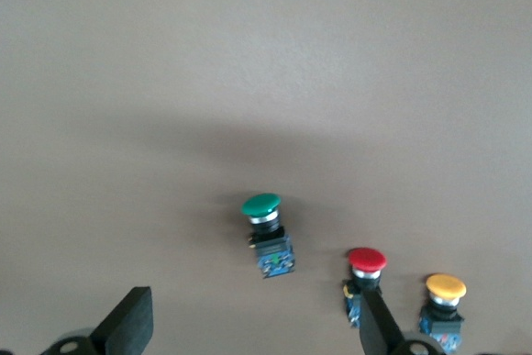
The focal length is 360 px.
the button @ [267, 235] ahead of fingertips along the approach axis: 7.4 inches
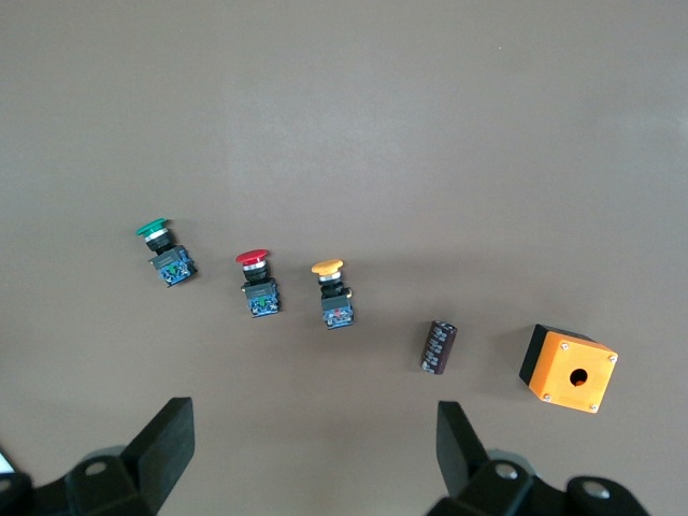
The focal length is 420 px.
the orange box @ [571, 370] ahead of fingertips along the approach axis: 12.0 inches
